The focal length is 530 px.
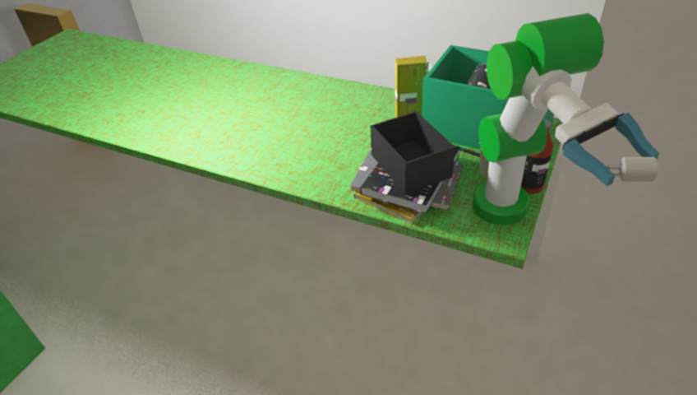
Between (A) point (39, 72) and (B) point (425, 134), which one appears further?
(A) point (39, 72)

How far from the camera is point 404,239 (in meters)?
2.415

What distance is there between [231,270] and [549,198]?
1.369 meters

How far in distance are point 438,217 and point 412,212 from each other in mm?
60

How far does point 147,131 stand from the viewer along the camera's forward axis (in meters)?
1.505

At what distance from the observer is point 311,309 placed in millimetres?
2151

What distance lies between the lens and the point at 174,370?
1975mm

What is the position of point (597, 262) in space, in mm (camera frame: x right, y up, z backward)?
(1061, -275, -2244)

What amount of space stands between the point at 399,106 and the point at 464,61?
215mm

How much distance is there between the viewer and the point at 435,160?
1.127m

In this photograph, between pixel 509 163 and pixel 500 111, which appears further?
pixel 500 111

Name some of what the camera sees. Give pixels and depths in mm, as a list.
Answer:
- box (409, 83): 1382 mm
- plug (636, 169): 709 mm
- bin (410, 146): 1274 mm

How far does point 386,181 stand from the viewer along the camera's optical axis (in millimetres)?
1186

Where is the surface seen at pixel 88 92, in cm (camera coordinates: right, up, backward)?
(-84.1, 33.9, -170.0)

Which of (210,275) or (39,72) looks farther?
(210,275)

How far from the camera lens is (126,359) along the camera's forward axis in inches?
79.73

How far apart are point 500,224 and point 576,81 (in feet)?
2.722

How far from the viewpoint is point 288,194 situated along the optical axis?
4.150 ft
